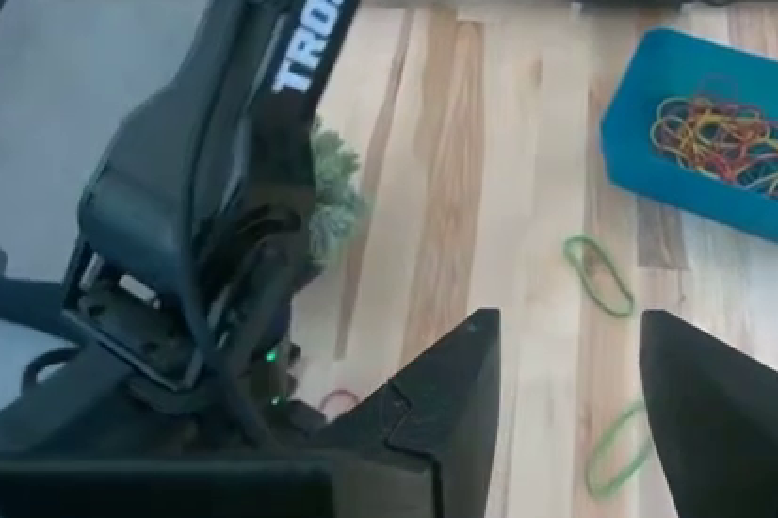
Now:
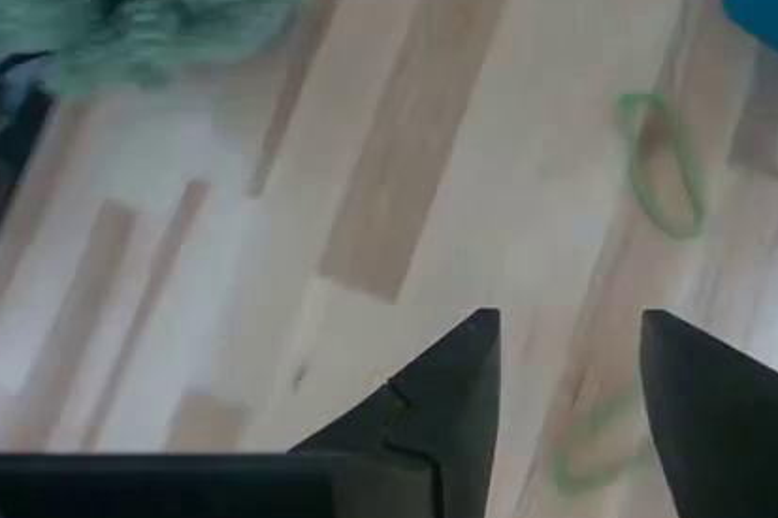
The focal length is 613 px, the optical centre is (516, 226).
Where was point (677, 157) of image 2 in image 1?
[609, 269]
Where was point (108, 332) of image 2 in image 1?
hidden
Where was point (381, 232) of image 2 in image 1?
hidden
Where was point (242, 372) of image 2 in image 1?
hidden
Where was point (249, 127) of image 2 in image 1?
[326, 312]
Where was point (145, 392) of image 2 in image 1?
hidden
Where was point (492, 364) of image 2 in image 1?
on the gripper
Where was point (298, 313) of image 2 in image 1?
hidden
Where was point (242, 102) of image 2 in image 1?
[317, 298]
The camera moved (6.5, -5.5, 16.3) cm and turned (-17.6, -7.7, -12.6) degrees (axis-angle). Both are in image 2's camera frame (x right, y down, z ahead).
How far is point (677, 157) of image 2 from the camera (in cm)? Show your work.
Same point in image 1: (609, 269)
Lens distortion: small
With the camera's turn undone = (609, 269) rotated by (17.6, 7.7, 12.6) degrees = (707, 108)
Disparity in y = 108 - 157 = -49 px
Pixels from centre = 108 - 226 = -118 px
Depth = (focal length · move down - pixels from centre · move ahead) / disparity = (613 · (-5.5) - (-118) · 16.3) / (-49) = (-3371.5 - (-1923.4)) / (-49) = -1448.1 / (-49) = 29.6 cm
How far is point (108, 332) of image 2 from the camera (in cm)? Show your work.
Same point in image 1: hidden, so can't triangulate
Estimated depth ≈ 31.8 cm
